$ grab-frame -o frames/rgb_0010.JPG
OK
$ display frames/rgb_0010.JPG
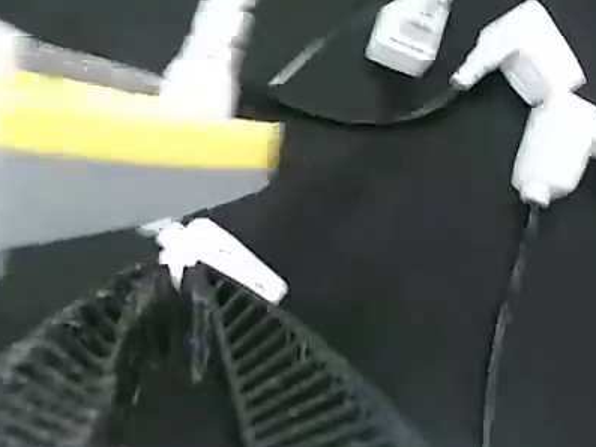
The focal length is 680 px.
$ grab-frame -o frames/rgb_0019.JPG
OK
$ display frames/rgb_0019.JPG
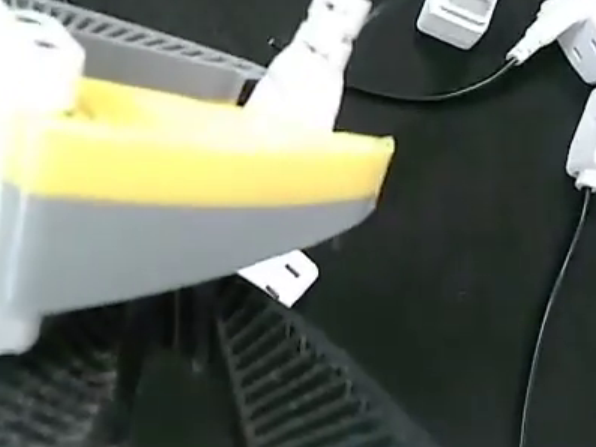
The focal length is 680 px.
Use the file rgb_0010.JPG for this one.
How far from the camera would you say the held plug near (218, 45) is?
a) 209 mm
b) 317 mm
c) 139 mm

c

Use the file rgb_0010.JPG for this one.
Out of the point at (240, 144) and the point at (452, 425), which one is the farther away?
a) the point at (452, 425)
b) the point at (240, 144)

a

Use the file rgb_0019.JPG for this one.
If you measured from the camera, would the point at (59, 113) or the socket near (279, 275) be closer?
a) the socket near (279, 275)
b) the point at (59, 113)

b

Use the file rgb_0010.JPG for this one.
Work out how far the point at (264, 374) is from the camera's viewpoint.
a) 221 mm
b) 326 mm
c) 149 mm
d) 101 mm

d

